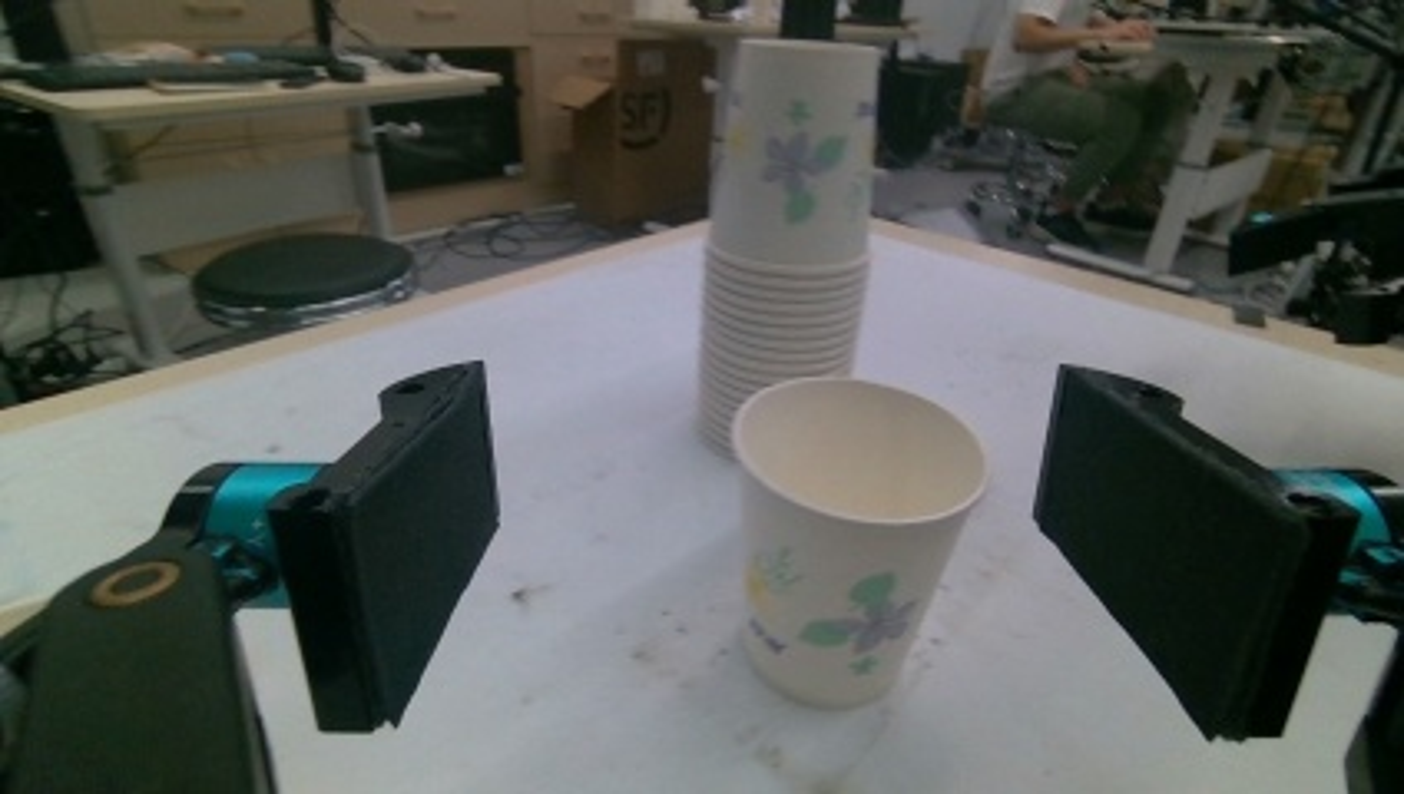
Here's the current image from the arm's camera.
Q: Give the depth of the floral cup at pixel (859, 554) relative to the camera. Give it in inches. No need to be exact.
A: 7 in
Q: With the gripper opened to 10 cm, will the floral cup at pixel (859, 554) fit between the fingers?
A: yes
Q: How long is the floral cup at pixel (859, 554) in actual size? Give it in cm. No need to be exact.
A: 10 cm
